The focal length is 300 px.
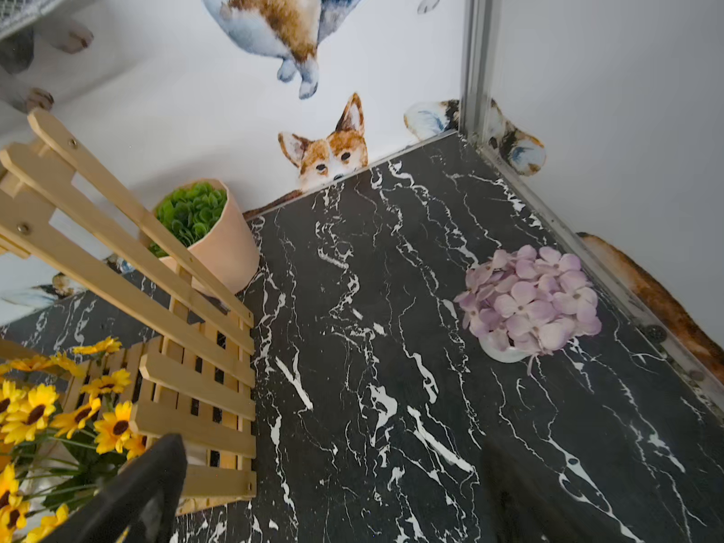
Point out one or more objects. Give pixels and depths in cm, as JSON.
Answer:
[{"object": "pink-flowered pot", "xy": [527, 301], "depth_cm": 24.7}]

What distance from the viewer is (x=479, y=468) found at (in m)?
0.285

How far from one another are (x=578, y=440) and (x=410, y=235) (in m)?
0.273

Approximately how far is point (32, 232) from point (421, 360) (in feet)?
1.107

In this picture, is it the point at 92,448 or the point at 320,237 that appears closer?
the point at 92,448

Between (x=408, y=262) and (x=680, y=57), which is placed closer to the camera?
(x=680, y=57)

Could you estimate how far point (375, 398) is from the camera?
0.333 metres

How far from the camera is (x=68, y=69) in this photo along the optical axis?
341 millimetres

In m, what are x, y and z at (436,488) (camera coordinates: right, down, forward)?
(0.067, 0.185, 0.283)

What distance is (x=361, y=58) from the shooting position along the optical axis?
0.449m

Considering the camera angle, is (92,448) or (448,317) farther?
(448,317)

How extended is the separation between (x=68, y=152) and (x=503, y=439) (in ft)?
1.367

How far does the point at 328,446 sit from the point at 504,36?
547 millimetres

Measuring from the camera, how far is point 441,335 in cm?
35.7

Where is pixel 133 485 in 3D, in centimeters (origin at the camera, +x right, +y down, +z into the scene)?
(-5.1, 4.5, 6.3)

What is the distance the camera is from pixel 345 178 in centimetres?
54.1

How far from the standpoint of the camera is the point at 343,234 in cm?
46.9

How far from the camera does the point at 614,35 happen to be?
31.5 centimetres
